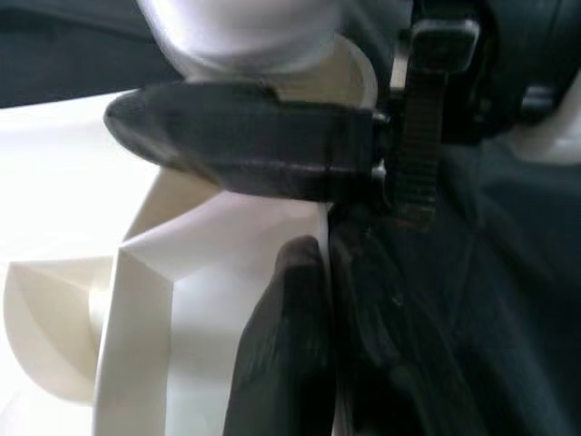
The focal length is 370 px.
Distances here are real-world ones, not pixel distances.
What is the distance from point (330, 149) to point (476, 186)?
0.269ft

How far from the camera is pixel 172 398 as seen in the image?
5.78 inches

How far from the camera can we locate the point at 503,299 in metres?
0.123

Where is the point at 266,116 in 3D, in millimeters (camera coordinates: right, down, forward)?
(-6, -22, 80)

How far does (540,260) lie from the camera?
123 mm

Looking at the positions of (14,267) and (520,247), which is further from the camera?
(14,267)

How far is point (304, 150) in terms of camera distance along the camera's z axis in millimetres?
78

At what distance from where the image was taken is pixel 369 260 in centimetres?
6.8

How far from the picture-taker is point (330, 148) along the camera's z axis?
78 mm

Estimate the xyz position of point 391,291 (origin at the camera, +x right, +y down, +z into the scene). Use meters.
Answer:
(0.017, 0.012, 0.063)

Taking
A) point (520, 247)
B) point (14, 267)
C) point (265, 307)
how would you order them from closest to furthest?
point (265, 307), point (520, 247), point (14, 267)

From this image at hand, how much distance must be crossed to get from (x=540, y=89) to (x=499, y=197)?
0.056 m

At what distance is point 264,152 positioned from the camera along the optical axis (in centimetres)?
8.1

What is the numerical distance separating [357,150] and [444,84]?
0.087 ft

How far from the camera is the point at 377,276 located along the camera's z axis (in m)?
0.065

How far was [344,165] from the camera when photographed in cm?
7.9

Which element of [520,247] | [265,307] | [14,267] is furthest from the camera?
[14,267]

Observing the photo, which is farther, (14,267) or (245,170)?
(14,267)

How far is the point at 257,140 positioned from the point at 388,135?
29mm

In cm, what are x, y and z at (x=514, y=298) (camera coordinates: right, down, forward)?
(7.4, 2.6, 12.3)
